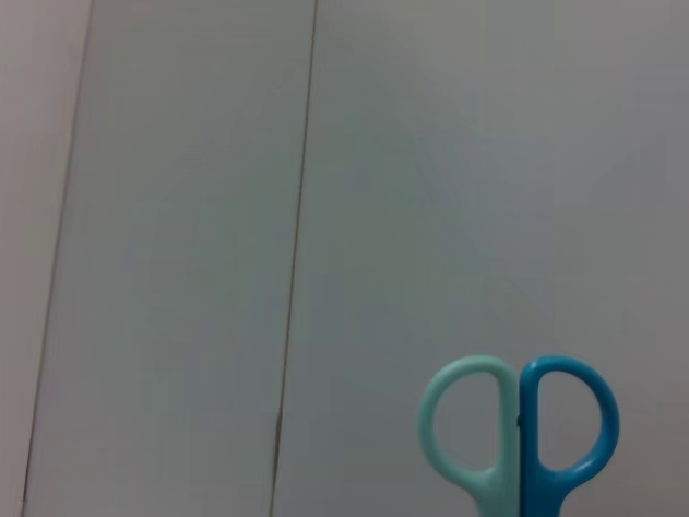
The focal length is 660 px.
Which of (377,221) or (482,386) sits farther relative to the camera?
(377,221)

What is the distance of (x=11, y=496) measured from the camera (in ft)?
2.415

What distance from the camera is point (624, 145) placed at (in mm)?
378

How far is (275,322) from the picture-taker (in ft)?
1.734

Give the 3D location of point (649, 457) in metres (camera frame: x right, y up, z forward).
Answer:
(0.159, -0.103, 0.346)

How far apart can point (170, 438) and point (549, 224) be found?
0.383 metres

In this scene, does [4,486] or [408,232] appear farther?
[4,486]

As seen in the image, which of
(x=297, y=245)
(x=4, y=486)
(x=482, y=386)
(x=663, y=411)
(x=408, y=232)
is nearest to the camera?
(x=663, y=411)

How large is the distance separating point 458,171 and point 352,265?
0.105 metres

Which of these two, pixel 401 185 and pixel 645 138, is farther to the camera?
pixel 401 185

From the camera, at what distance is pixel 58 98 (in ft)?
2.492

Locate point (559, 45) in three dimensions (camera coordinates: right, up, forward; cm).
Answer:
(13.4, 13.2, 41.3)

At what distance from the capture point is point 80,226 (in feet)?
2.420

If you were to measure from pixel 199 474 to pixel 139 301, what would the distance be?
18.3 centimetres

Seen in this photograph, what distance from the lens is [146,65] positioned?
2.305 ft

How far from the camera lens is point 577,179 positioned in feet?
1.285

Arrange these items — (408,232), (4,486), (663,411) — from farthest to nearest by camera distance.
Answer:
(4,486), (408,232), (663,411)

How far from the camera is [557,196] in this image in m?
0.398

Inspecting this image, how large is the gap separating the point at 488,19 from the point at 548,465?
0.288 metres

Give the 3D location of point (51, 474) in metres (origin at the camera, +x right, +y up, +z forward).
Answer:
(-0.309, -0.229, 0.710)

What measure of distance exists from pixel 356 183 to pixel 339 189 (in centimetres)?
1.7

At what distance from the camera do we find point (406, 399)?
1.449 feet

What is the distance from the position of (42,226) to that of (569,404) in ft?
1.987
